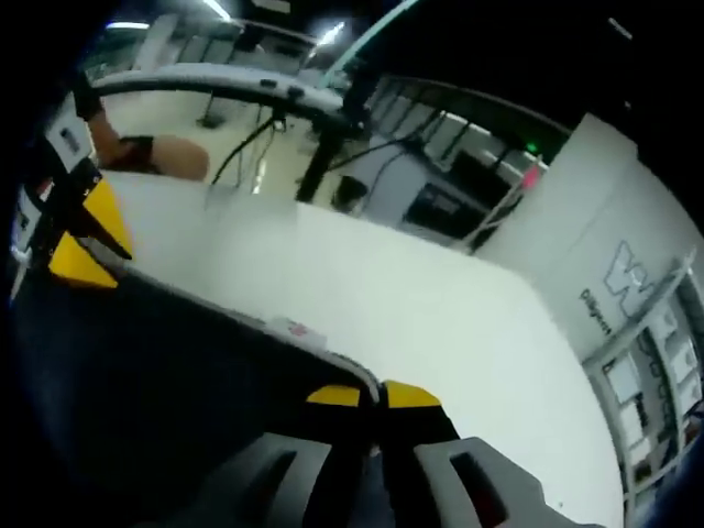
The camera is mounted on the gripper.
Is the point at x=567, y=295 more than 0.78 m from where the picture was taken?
Yes.

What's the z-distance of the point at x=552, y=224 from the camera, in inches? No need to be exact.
Approximately 65 in.

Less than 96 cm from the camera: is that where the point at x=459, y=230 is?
No.

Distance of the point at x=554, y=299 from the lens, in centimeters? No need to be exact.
Approximately 169 cm.

